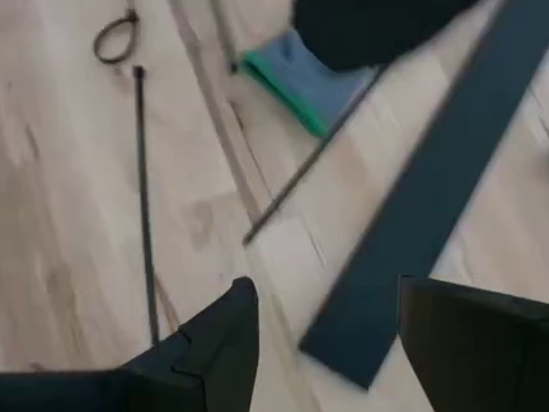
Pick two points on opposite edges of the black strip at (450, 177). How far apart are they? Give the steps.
Actual size ≈ 4.8 cm
Edges: (412, 155), (472, 190)
Size in the image = √((472 - 412)² + (190 - 155)²) = 69 px
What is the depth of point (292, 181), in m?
0.28
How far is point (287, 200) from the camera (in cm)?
28.0
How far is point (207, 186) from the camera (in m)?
0.28
